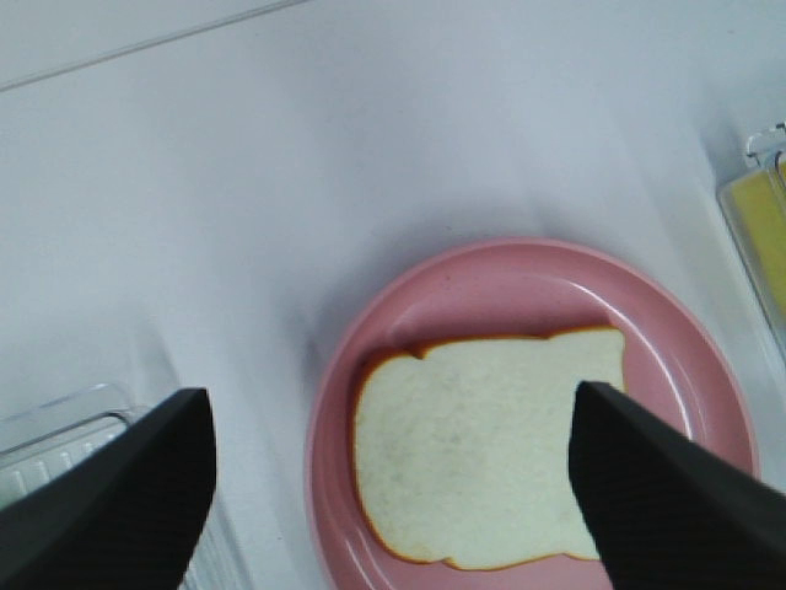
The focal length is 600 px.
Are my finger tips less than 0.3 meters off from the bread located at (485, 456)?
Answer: yes
